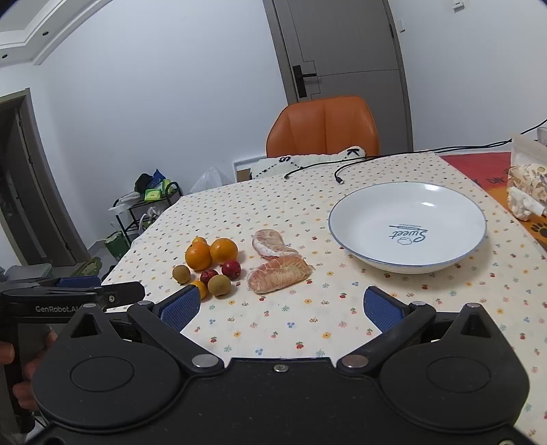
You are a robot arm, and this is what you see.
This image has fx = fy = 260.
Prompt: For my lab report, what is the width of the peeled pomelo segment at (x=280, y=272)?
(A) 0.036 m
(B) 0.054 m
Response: (A)

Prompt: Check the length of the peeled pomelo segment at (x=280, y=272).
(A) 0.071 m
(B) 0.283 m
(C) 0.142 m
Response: (A)

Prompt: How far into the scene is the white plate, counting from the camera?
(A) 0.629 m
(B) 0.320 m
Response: (B)

